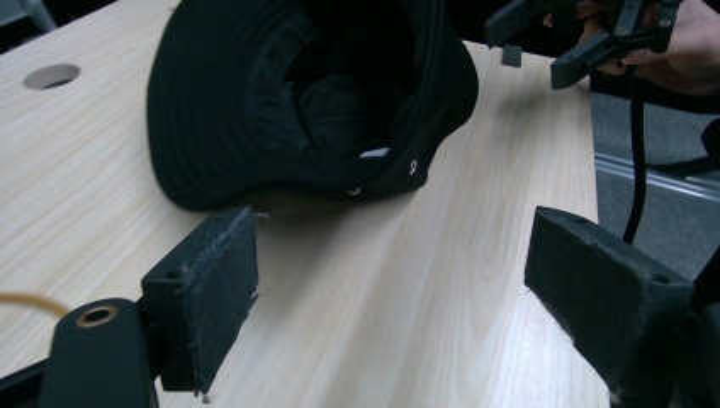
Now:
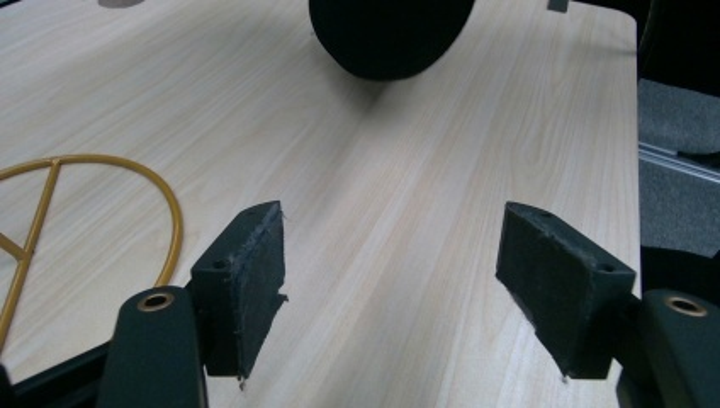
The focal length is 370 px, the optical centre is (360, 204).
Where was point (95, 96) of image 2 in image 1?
[8, 208]
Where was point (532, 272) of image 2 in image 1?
on the gripper
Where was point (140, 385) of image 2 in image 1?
on the gripper
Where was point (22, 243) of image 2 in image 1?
out of view
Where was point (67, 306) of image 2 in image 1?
out of view
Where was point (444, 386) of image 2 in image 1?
out of view
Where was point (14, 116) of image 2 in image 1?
out of view
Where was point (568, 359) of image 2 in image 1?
on the gripper
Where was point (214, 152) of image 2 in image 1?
[142, 275]
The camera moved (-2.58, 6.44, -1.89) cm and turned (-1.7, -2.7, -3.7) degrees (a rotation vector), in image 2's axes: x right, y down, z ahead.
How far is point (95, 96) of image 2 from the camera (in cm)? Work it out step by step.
Match in image 1: (8, 208)
Lens distortion: small
Without the rotation = (8, 208) rotated by (1.7, 2.7, 3.7) degrees = (40, 176)
Parallax in y = 176 - 96 = 80 px
Pixels from centre = 176 - 204 = -28 px
Depth = (focal length · move down - pixels from centre · move ahead) / parallax = (370 · 6.44 - (-28) · (-1.89)) / 80 = (2382.8 - 52.92) / 80 = 2329.88 / 80 = 29.1 cm
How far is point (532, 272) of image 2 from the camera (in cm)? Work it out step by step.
Match in image 1: it moves with the camera, so can't triangulate
Depth by eye ≈ 9.2 cm
